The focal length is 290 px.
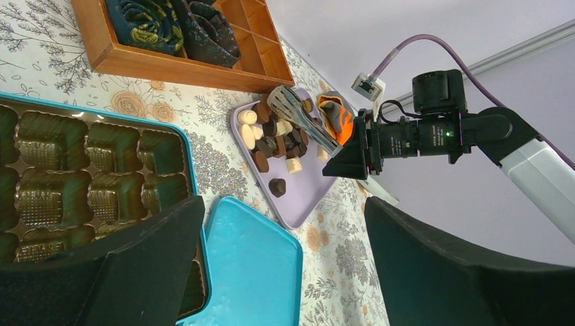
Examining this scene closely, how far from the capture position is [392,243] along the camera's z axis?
0.112m

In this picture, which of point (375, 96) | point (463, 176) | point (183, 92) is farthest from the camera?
point (463, 176)

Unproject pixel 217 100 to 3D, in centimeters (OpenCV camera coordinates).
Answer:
(-10.9, -10.1, 44.5)

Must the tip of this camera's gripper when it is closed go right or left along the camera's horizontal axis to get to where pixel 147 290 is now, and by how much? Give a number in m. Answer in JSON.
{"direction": "left", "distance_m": 0.042}

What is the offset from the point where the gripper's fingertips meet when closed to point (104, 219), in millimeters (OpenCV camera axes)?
(-162, 28, 109)

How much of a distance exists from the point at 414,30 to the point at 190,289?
777 mm

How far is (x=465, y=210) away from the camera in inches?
31.01

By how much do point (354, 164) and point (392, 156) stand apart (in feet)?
0.199

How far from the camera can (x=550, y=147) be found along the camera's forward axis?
0.351 meters

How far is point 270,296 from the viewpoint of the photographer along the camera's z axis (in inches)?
15.74

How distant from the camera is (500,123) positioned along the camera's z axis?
368mm

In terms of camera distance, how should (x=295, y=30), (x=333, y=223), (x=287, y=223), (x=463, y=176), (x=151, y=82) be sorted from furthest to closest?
(x=463, y=176) > (x=295, y=30) > (x=333, y=223) > (x=287, y=223) > (x=151, y=82)

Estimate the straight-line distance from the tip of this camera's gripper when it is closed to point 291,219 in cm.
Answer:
35.2

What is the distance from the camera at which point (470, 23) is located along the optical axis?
2.384 ft

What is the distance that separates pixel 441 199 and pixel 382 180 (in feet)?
0.616

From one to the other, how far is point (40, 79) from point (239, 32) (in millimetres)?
300

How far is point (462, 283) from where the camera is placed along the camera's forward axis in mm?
68

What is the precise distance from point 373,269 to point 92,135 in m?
0.644

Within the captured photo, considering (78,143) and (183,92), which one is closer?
(78,143)

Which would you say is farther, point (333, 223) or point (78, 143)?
point (333, 223)

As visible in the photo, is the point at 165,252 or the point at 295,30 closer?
the point at 165,252

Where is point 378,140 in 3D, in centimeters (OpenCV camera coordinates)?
(13.3, -3.8, 43.5)

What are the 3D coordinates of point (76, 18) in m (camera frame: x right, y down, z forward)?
(-0.226, -0.156, 0.306)

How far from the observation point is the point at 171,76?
36.7 cm

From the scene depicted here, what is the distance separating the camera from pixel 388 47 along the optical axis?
784mm

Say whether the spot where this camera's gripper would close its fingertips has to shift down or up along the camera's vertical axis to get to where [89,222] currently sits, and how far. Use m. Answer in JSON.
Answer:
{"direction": "down", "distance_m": 0.024}

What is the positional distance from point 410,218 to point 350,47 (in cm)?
75.9
